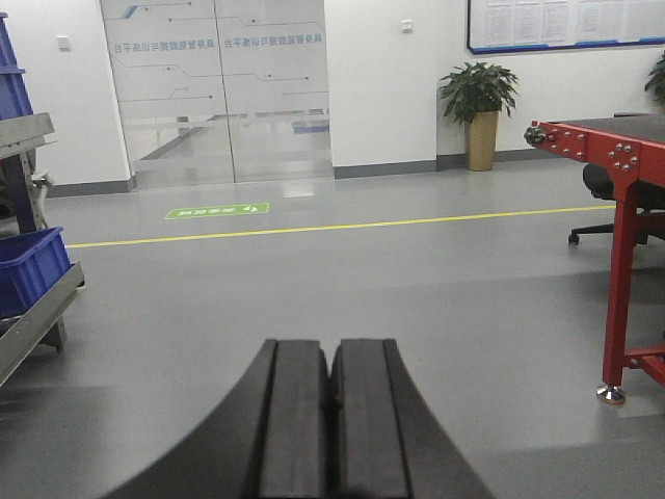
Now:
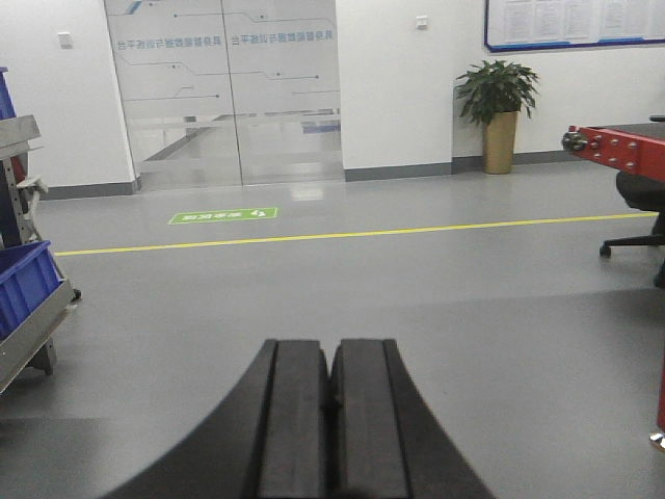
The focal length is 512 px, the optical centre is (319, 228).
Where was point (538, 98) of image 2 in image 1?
[518, 98]
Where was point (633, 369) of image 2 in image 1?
[592, 339]
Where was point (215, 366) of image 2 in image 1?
[214, 342]
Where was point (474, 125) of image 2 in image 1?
[457, 124]
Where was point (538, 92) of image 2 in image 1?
[518, 92]
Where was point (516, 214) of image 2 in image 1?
[496, 207]
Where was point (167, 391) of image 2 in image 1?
[171, 363]
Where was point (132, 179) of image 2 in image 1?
[128, 177]
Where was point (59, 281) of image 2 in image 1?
[71, 263]
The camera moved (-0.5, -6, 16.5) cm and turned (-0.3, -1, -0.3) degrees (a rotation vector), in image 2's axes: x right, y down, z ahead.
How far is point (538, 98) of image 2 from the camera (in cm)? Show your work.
In image 1: (518, 98)
Lens distortion: small
With the camera's turn undone = (518, 98) rotated by (0.3, 1, 0.3) degrees = (529, 95)
Shift in x = 529 - 538 = -9 px, too small to triangulate
Estimated depth ≈ 445.8 cm
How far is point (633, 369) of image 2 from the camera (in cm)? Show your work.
In image 1: (592, 339)
Lens distortion: small
With the camera's turn undone = (592, 339) rotated by (0.3, 1, 0.3) degrees = (603, 339)
Shift in x = 603 - 633 = -30 px
Pixels from centre = 603 - 319 = 284 px
Depth = (focal length * move right - pixels from centre * move ahead) / shift = (512 * (-0.5) - 284 * 16.5) / (-30) = (-256 - 4686) / (-30) = -4942 / (-30) = 164.7 cm
